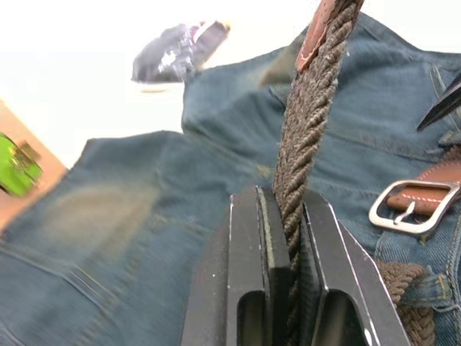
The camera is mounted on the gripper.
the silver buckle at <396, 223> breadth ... 4.5 cm
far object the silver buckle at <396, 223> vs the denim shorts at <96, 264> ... The denim shorts
